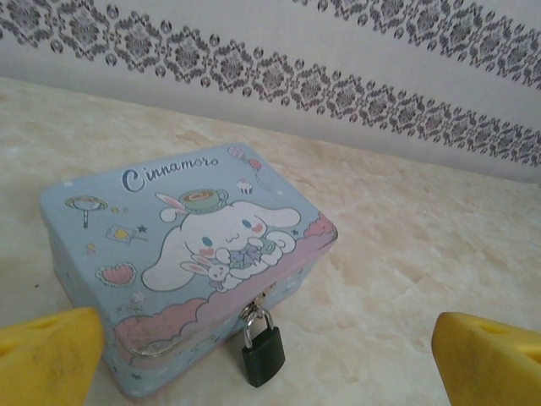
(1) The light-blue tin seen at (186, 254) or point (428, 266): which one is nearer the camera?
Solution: The light-blue tin seen at (186, 254) sits closer.
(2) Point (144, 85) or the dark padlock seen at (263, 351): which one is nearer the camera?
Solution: The dark padlock seen at (263, 351) sits closer.
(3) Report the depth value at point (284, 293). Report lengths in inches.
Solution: Maybe 10.7 in.
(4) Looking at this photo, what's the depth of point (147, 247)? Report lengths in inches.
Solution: 7.7 in, roughly.
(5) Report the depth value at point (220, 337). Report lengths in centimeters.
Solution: It's roughly 22.3 cm from the lens.
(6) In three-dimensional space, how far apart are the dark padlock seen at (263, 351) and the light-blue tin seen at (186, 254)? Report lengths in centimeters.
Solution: approx 8.6 cm
